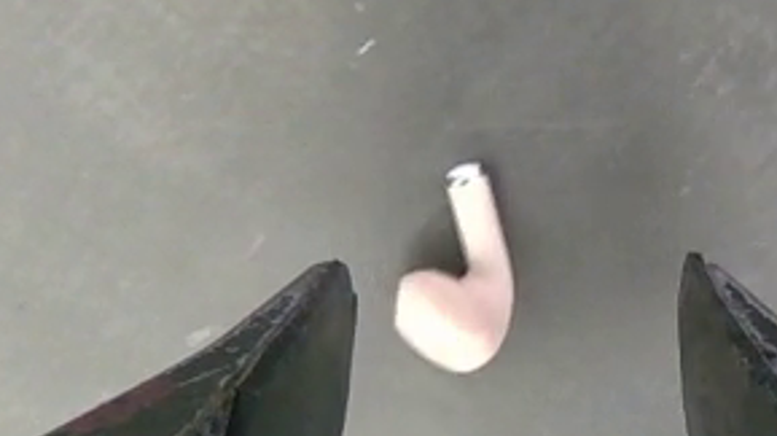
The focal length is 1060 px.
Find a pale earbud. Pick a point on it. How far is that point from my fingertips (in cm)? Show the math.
Where the fingertips would meet: pixel (516, 284), depth ≈ 14.9 cm
Pale earbud: pixel (450, 318), depth ≈ 16.5 cm
Forward = object depth - fingertip depth = 16.5 - 14.9 = 1.6 cm
Right of the fingertips ≈ -1.1 cm
Down from the fingertips ≈ 0.8 cm
Distance = √(forward² + right² + down²) = √(1.6² + (-1.1)² + 0.8²) = 2.1 cm
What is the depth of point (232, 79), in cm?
15.9
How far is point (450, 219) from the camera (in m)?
0.168
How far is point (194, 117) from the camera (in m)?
0.160
